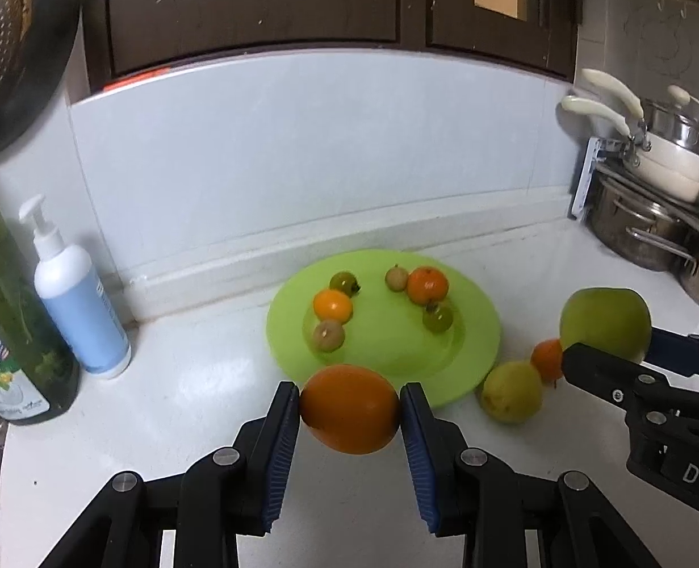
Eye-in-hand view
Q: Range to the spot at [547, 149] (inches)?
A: 18.5 in
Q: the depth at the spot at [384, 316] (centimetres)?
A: 34.4 cm
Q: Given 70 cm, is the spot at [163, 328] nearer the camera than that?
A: yes
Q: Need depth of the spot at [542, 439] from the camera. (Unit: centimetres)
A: 22.9 cm
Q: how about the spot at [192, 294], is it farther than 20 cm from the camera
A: yes
